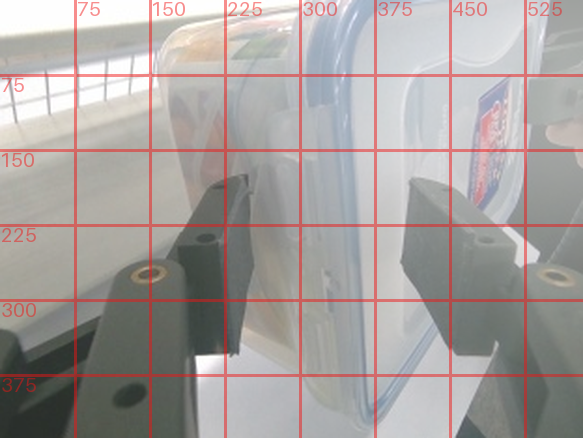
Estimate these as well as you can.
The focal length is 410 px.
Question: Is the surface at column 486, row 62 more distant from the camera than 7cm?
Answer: Yes

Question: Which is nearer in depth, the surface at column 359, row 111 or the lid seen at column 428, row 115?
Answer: The surface at column 359, row 111

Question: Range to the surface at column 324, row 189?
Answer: 10.4cm

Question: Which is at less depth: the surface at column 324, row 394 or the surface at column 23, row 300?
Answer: The surface at column 324, row 394

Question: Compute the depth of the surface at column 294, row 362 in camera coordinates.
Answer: 16.1cm

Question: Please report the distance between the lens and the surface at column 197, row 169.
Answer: 15.7cm

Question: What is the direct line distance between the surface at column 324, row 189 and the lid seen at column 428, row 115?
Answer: 6.4cm

